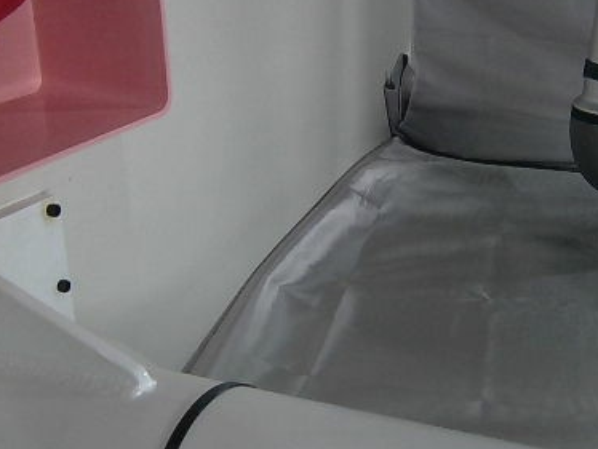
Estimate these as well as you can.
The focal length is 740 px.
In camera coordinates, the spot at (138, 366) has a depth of 40.9 cm.
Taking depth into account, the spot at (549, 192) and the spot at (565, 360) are 52.5 cm apart.
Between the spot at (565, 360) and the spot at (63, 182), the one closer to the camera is the spot at (63, 182).
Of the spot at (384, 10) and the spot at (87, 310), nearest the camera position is the spot at (87, 310).
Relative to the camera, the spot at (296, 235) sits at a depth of 100.7 cm.
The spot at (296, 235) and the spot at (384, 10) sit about 52.1 cm from each other.
